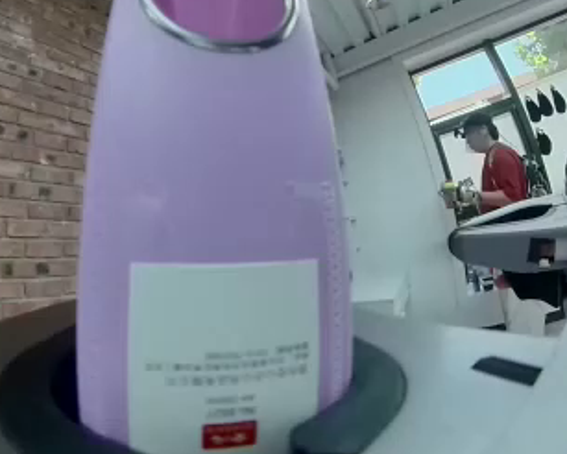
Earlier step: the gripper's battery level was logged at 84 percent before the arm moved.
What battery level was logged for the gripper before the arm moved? The gripper's battery level was logged at 84 percent.
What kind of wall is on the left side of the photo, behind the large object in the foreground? A brick wall
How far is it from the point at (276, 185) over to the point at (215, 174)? 0.015 meters
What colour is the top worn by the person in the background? Red
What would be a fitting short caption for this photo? Close-up of a purple container indoors
